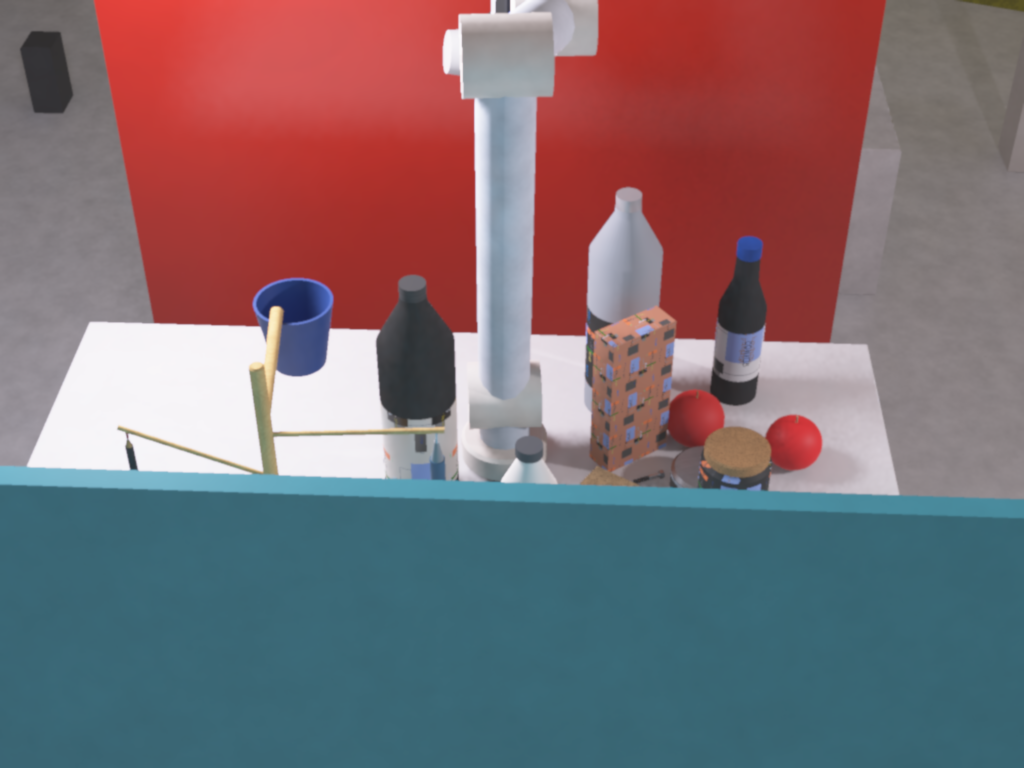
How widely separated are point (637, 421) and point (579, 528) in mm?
733

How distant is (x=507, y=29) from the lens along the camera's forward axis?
1435 millimetres

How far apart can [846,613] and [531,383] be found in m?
0.698

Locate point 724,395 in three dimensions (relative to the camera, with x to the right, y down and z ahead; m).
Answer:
(0.273, 0.015, 1.965)

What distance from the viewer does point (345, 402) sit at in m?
1.977

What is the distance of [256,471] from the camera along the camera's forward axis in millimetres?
1555

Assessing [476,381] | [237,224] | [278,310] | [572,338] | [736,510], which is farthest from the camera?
[237,224]

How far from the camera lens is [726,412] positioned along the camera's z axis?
196.0 cm

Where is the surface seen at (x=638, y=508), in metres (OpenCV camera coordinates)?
(0.092, 0.090, 1.108)

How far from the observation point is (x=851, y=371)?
2.025m

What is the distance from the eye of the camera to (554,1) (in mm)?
1572

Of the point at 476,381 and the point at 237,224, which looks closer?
the point at 476,381

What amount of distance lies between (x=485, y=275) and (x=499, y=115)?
224 mm

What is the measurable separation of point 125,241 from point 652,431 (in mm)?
2251

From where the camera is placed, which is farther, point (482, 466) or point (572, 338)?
point (572, 338)

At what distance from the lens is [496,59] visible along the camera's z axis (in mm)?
1432

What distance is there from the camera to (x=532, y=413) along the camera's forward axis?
1.806 m
